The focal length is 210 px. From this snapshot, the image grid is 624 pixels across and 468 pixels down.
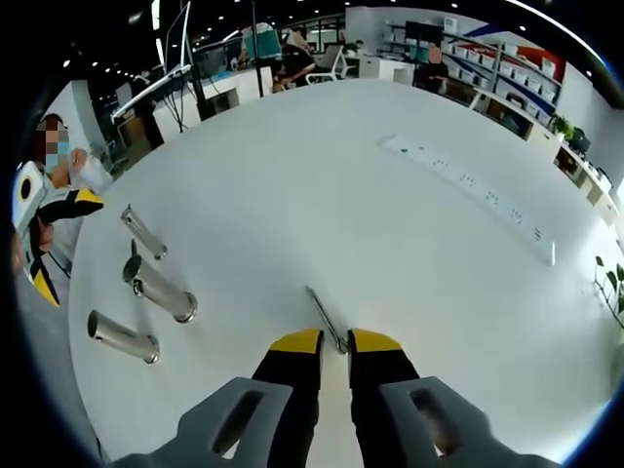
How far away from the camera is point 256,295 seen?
143 mm

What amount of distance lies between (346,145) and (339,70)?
3504 millimetres

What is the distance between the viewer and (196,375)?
0.102 meters

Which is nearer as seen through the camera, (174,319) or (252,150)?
(174,319)

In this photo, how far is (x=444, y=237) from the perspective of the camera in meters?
0.169

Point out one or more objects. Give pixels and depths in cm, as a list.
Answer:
- thin cotter pin [324,318]: 13.2 cm

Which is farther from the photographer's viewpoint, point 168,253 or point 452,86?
point 452,86

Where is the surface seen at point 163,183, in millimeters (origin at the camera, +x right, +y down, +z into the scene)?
(-259, -87, 250)

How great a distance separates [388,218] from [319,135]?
0.629 ft

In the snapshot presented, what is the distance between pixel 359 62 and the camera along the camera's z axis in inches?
95.04

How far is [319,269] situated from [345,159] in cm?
15.6

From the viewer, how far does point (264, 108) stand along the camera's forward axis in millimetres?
412

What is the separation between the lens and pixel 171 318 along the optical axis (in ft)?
0.419

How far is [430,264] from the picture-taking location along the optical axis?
15.3 cm

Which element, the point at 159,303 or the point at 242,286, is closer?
the point at 159,303

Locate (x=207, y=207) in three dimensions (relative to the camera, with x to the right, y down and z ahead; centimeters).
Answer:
(-13.2, -3.5, 20.4)

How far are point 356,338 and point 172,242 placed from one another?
0.201m

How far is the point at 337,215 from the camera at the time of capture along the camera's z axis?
0.188 m
